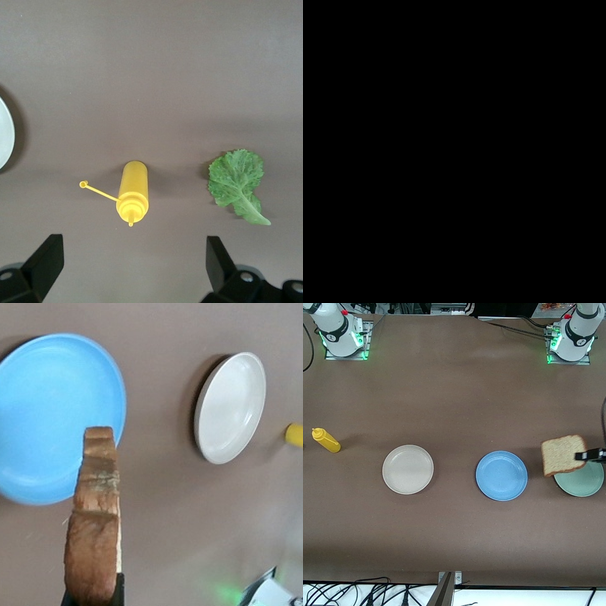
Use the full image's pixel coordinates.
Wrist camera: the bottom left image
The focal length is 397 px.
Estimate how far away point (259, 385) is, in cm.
74.3
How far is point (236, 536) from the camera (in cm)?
92.6
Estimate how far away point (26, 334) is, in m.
0.422
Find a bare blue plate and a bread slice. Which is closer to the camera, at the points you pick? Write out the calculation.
Bare blue plate: at (40, 411), depth ≈ 45.4 cm
Bread slice: at (95, 523), depth ≈ 12.3 cm
Comparison: 12.3 < 45.4
Closer: bread slice
